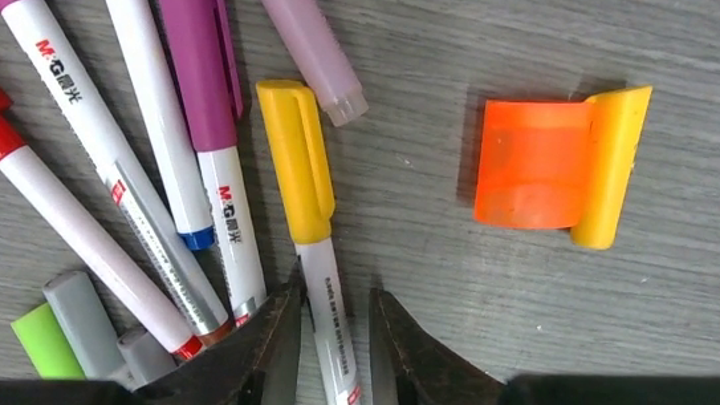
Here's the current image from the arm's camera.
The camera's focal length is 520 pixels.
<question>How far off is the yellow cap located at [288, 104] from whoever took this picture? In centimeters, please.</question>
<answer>12.2</answer>
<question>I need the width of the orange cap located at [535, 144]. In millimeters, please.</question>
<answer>27</answer>
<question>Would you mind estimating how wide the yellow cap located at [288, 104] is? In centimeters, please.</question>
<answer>1.3</answer>
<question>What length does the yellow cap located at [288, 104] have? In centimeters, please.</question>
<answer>4.0</answer>
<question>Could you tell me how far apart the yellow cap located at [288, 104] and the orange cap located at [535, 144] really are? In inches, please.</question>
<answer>2.3</answer>
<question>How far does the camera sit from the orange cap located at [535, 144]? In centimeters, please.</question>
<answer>12.4</answer>
